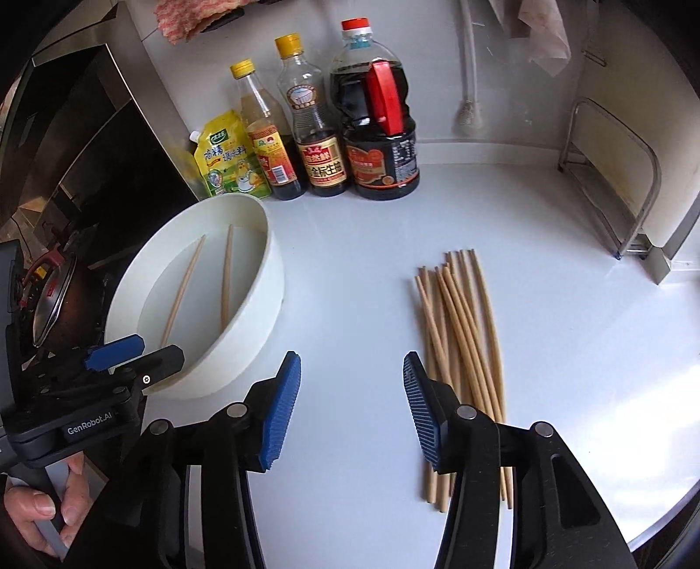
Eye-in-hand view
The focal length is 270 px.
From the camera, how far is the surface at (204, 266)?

approx. 34.7 cm

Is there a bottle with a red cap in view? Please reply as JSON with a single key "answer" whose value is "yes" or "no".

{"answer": "yes"}

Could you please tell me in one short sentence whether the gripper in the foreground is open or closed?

The gripper is open.

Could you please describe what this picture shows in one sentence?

A gripper's jaws are held over a white kitchen counter with a bundle of wooden chopsticks, a white basin holding two more sticks, and several condiment containers near the wall.

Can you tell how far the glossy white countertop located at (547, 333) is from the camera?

approx. 22.3 cm

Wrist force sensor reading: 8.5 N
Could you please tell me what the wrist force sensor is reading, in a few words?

8.5 N

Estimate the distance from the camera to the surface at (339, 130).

approx. 32.2 cm

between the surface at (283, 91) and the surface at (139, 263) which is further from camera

the surface at (139, 263)

